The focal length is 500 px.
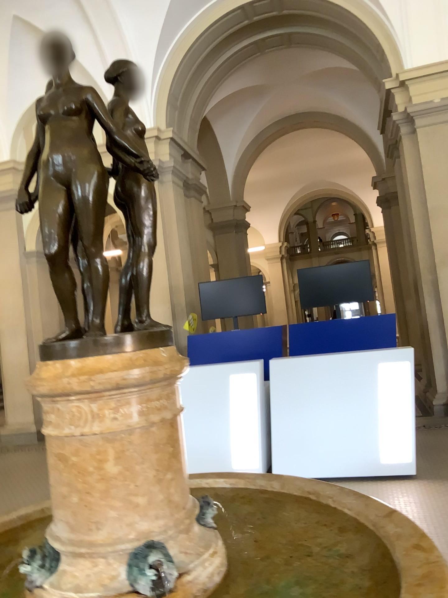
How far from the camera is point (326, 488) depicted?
7.08ft

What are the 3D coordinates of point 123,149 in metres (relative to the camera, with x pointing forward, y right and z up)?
(1.63, -0.33, 0.48)

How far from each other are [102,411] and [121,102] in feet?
3.38

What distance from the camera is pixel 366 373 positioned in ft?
15.0

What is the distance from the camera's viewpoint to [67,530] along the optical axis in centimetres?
148

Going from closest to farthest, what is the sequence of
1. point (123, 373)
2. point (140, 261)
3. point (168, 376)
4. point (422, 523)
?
1. point (123, 373)
2. point (168, 376)
3. point (140, 261)
4. point (422, 523)

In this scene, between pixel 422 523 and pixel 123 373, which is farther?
pixel 422 523

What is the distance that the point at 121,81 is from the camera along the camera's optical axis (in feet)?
5.84

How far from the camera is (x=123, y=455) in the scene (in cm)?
148

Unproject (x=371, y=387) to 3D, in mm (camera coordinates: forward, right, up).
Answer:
(4551, 1333, -825)

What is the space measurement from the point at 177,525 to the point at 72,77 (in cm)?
144

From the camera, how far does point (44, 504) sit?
2236 millimetres

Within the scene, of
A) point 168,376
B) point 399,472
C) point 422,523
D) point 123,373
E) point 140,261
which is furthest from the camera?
point 399,472

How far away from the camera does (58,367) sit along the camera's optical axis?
1480 mm

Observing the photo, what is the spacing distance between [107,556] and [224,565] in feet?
1.30

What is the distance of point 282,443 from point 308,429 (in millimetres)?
283

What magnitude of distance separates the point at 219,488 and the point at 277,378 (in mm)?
2393

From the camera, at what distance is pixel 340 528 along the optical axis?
6.29 feet

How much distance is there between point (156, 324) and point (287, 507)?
3.52 feet

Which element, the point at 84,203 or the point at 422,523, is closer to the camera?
the point at 84,203

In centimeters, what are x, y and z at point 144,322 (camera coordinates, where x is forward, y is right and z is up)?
(170, -27, -9)

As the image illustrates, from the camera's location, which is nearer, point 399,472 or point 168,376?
point 168,376

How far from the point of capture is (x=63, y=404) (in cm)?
149
